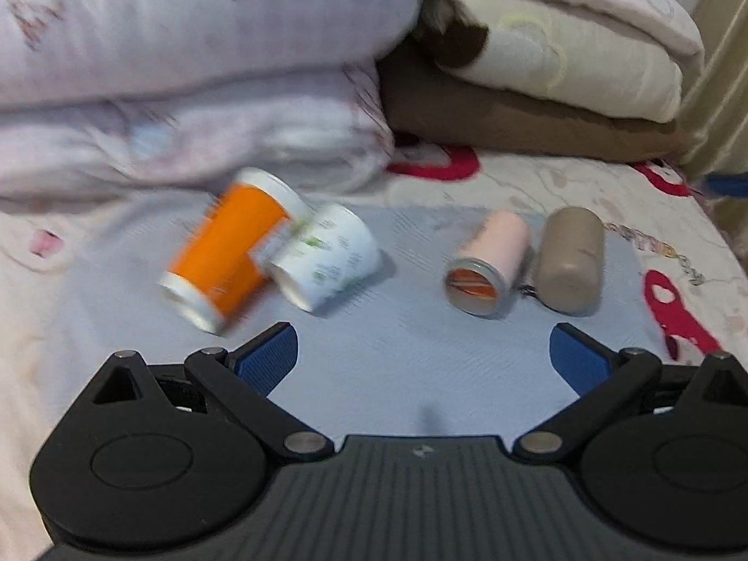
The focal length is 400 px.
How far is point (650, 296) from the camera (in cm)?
51.1
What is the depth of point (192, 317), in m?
0.303
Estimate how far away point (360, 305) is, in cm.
36.9
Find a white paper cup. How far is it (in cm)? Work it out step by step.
Pixel: (333, 251)
Edges: (303, 226), (343, 289)
Apparent size = √((343 - 303)² + (289 - 226)²) = 75 px
Actual size ≈ 6.6 cm
Depth = focal length · actual size / apparent size = 400 · 6.6 / 75 = 35.2 cm
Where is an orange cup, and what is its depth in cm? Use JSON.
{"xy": [216, 272], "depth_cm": 28.9}
